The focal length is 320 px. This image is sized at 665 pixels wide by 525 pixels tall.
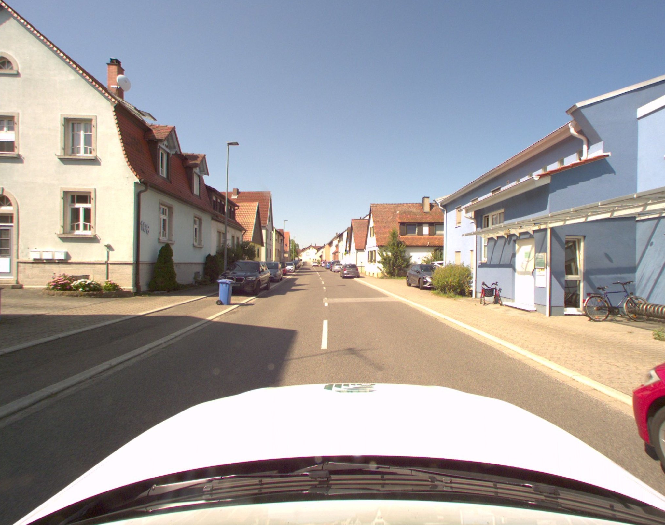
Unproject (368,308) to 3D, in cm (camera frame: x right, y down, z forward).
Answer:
(131, 158, 1094)

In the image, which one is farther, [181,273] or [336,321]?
[181,273]

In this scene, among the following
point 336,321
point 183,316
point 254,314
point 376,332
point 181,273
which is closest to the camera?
point 376,332

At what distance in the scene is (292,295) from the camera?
15.8m

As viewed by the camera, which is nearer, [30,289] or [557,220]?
[557,220]

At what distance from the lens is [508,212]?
10.8 meters

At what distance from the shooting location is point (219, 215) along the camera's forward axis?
78.5 feet

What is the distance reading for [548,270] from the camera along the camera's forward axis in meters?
8.58

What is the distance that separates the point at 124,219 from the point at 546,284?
14.9m

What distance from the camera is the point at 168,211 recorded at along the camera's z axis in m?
16.0

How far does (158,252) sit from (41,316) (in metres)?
6.14

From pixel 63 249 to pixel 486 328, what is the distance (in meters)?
15.3

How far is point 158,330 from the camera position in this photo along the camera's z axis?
734 cm

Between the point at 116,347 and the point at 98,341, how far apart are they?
2.33 feet

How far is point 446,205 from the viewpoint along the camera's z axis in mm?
21641

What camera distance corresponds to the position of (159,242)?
1473cm

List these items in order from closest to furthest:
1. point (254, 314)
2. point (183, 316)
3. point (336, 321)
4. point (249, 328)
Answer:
point (249, 328) < point (336, 321) < point (183, 316) < point (254, 314)

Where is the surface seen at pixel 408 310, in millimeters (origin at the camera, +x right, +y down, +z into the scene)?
(2555, 1574, 10367)

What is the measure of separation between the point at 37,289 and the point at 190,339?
10383 millimetres

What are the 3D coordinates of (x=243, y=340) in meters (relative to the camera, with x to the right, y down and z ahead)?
(-1.82, 1.59, 6.58)

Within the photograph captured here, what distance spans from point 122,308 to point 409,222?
2549 centimetres

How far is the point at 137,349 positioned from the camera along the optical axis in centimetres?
581

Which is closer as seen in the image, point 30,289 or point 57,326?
point 57,326
